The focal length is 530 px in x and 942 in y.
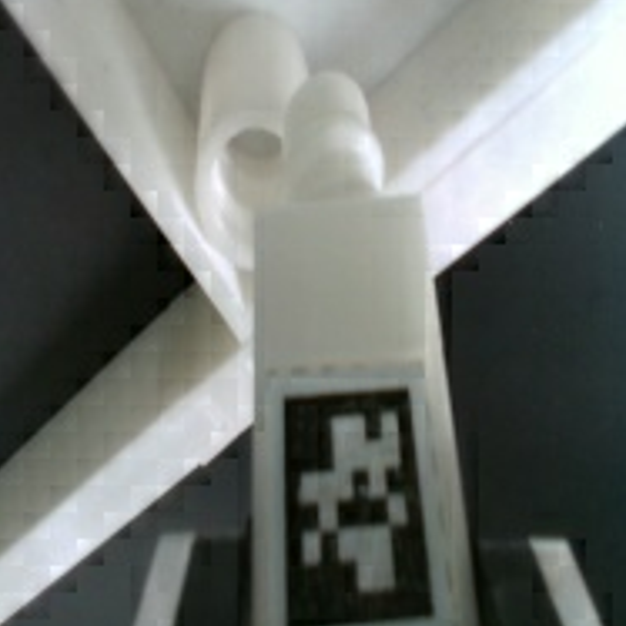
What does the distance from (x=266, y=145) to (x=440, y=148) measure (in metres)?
0.053

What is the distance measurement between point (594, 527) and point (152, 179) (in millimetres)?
278

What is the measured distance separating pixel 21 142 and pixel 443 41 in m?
0.131

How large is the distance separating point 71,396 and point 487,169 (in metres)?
0.173

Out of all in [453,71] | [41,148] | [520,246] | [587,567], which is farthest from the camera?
[587,567]

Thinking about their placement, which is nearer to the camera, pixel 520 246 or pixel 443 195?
pixel 443 195

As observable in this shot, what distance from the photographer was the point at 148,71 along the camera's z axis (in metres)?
0.148

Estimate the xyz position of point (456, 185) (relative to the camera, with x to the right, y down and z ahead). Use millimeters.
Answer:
(40, -20, 147)

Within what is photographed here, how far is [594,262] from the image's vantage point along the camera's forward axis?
210mm

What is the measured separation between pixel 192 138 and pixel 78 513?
0.103m

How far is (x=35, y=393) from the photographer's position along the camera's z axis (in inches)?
8.72

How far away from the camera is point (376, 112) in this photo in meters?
0.158

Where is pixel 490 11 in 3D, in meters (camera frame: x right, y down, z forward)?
(0.049, -0.047, 0.144)

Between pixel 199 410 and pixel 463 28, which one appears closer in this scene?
pixel 463 28

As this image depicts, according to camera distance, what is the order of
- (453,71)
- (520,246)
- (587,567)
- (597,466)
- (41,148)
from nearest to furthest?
(453,71), (41,148), (520,246), (597,466), (587,567)

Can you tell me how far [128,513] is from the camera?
0.209m

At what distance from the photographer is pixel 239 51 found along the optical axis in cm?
14.3

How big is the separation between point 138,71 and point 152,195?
0.020 meters

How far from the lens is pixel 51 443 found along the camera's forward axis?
0.223m

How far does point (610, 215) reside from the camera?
20.0 cm

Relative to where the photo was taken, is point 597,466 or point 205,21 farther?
point 597,466

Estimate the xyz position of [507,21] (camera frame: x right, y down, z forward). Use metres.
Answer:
(0.052, -0.044, 0.139)

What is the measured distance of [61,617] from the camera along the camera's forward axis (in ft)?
1.007
